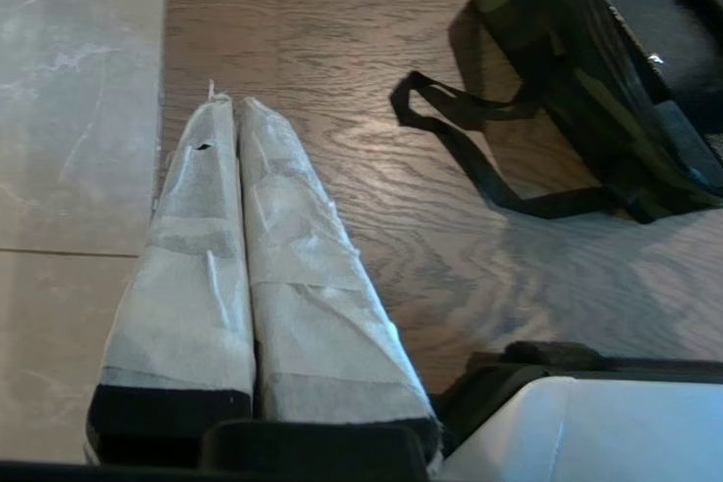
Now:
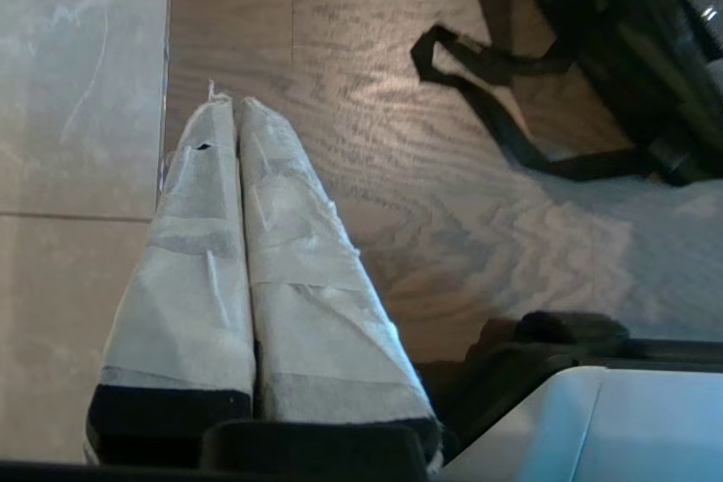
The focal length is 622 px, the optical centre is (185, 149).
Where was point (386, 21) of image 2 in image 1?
[366, 70]
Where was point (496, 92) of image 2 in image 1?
[469, 135]
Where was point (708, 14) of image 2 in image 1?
[654, 59]
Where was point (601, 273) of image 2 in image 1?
[578, 307]
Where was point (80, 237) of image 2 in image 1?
[76, 272]
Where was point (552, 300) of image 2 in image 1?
[533, 333]
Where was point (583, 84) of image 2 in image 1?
[551, 127]
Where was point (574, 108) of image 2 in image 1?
[544, 150]
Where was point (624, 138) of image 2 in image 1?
[592, 177]
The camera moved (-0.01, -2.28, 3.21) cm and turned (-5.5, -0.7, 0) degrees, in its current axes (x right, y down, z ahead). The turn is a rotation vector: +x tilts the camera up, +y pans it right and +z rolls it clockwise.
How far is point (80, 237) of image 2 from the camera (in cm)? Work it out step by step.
Same point in image 1: (76, 272)
Lens distortion: small
With the camera's turn undone = (76, 272) rotated by (5.5, 0.7, 0) degrees = (85, 211)
Disparity in y = 211 - 237 = -26 px
Pixels from centre = 211 - 149 = 62 px
Depth = (focal length * move down - pixels from centre * move ahead) / disparity = (622 * (-2.28) - 62 * 3.21) / (-26) = (-1418.16 - 199.02) / (-26) = -1617.18 / (-26) = 62.2 cm
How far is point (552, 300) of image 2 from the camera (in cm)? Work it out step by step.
Same point in image 1: (533, 333)
Lens distortion: small
With the camera's turn undone = (533, 333) rotated by (5.5, 0.7, 0) degrees = (535, 271)
Disparity in y = 271 - 300 = -29 px
Pixels from centre = 271 - 149 = 122 px
Depth = (focal length * move down - pixels from centre * move ahead) / disparity = (622 * (-2.28) - 122 * 3.21) / (-29) = (-1418.16 - 391.62) / (-29) = -1809.78 / (-29) = 62.4 cm
